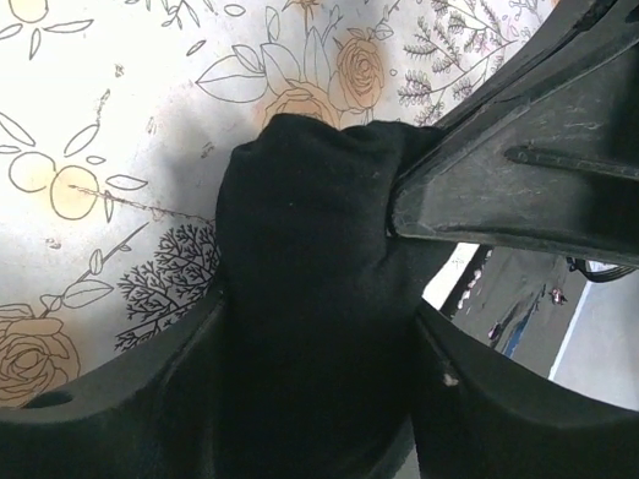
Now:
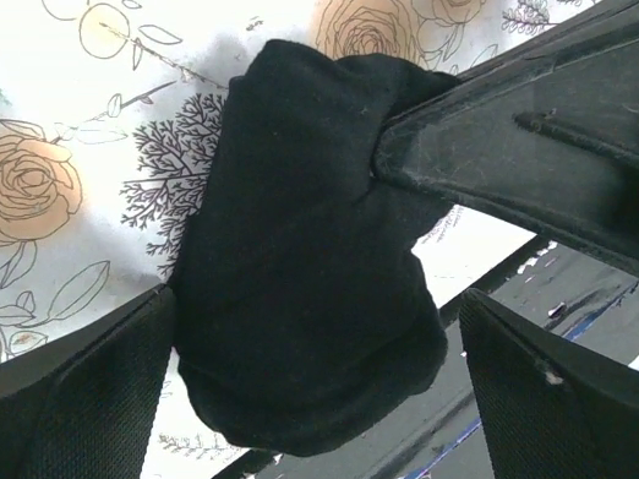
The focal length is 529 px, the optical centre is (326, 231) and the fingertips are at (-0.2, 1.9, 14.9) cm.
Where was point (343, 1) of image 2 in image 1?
[275, 112]
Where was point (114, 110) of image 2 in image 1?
[96, 267]
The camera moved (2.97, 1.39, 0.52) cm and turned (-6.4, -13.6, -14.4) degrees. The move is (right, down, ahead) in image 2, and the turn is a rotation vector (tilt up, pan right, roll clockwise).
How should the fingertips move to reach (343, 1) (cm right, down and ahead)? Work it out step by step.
Match in image 1: (275, 112)
Lens distortion: small
Without the rotation = (275, 112) rotated by (6.4, 13.6, 14.4) degrees = (441, 53)
Parallax in x = 441 - 343 = 98 px
Pixels from centre = 441 - 326 = 115 px
Depth = (focal length * move right - pixels from centre * move ahead) / parallax = (529 * 2.97 - 115 * 0.52) / 98 = (1571.13 - 59.8) / 98 = 1511.33 / 98 = 15.4 cm
Right of the camera = (x - centre x) * depth / focal length = (343 - 326) * 15.4 / 529 = 0.5 cm
Down from the camera = (y - centre y) * depth / focal length = (1 - 231) * 15.4 / 529 = -6.7 cm
Offset = (right, down, depth) - fingertips = (0.5, -6.7, 15.4) - (-0.2, 1.9, 14.9) = (0.7, -8.6, 0.5) cm
Between the fingers? no
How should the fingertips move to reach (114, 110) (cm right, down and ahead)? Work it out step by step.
Match in image 1: (96, 267)
Lens distortion: small
Without the rotation = (96, 267) rotated by (6.4, 13.6, 14.4) degrees = (238, 168)
Parallax in x = 238 - 114 = 124 px
Pixels from centre = 238 - 326 = -88 px
Depth = (focal length * move right - pixels from centre * move ahead) / parallax = (529 * 2.97 - (-88) * 0.52) / 124 = (1571.13 - (-45.76)) / 124 = 1616.89 / 124 = 13.0 cm
Right of the camera = (x - centre x) * depth / focal length = (114 - 326) * 13.0 / 529 = -5.2 cm
Down from the camera = (y - centre y) * depth / focal length = (110 - 231) * 13.0 / 529 = -3.0 cm
Offset = (right, down, depth) - fingertips = (-5.2, -3.0, 13.0) - (-0.2, 1.9, 14.9) = (-5.0, -4.9, -1.9) cm
Between the fingers? no
